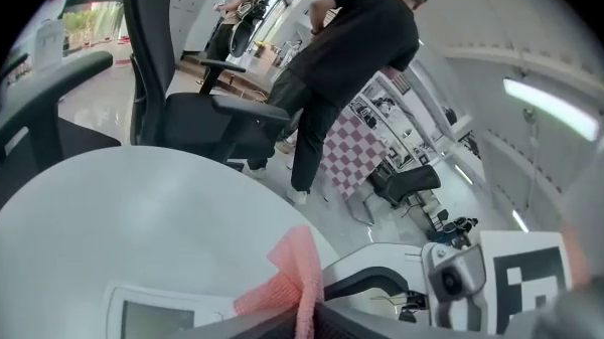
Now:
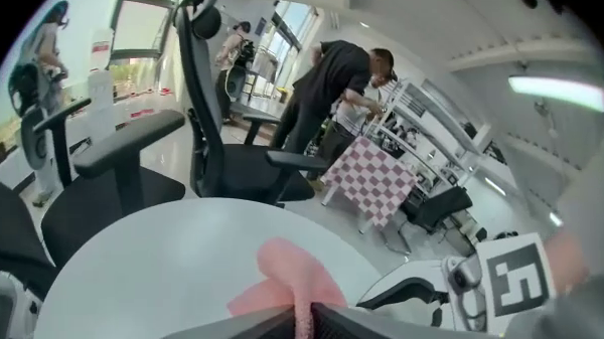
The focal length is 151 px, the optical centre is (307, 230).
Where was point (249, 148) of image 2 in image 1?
[200, 97]
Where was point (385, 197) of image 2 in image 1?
[353, 166]
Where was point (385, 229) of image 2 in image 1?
[350, 199]
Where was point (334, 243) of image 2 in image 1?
[273, 208]
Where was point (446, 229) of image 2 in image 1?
[410, 206]
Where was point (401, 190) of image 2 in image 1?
[371, 160]
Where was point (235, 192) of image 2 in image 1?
[177, 147]
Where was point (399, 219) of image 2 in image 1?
[365, 190]
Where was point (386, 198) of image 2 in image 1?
[354, 167]
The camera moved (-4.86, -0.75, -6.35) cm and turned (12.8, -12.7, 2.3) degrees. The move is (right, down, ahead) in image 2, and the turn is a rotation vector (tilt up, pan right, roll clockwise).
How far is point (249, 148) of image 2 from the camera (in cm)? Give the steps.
In image 1: (200, 97)
Lens distortion: too large to triangulate
Depth ≈ 80.4 cm
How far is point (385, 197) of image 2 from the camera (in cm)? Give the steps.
In image 1: (353, 166)
Lens distortion: small
With the camera's turn undone = (353, 166) rotated by (-12.8, 12.7, -2.3) degrees = (386, 197)
Shift in x = 386 - 385 = 1 px, too small to triangulate
Depth ≈ 126.5 cm
